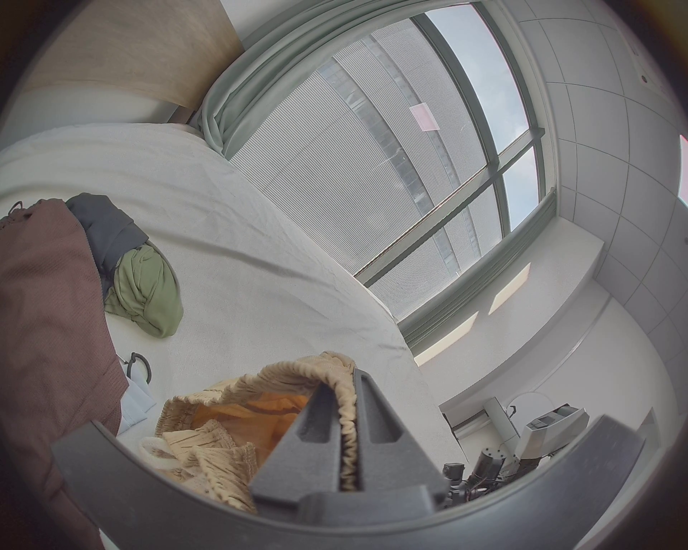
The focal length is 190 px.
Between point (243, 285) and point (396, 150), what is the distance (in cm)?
128.3

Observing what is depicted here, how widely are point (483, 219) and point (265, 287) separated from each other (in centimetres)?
200.1

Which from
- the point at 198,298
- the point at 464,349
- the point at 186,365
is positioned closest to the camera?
the point at 186,365

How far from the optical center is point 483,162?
4.214 feet

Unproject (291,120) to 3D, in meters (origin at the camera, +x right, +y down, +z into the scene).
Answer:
(-0.300, -0.901, 0.862)

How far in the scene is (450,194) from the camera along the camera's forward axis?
4.589ft

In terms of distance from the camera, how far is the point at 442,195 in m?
1.392

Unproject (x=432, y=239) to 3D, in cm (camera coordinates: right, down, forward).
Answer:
(74.9, -30.3, 146.9)

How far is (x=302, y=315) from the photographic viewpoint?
50.4cm

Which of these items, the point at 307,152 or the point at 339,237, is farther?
the point at 339,237

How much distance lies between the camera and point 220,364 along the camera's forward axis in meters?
0.232

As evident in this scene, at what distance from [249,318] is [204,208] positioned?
0.337m

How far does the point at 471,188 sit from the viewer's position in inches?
50.92

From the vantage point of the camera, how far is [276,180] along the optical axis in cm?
104.3

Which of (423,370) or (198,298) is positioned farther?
(423,370)

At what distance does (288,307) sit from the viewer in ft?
1.571

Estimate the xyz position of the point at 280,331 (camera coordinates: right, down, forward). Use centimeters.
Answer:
(-14.1, 12.4, 39.1)

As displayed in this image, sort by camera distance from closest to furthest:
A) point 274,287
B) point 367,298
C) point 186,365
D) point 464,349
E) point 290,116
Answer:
point 186,365
point 274,287
point 290,116
point 367,298
point 464,349

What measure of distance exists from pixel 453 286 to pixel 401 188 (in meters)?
1.131

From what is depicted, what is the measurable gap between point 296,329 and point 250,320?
0.427 feet

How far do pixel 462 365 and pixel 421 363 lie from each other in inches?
18.66

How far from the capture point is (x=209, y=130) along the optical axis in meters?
0.623

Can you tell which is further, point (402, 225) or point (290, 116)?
point (402, 225)
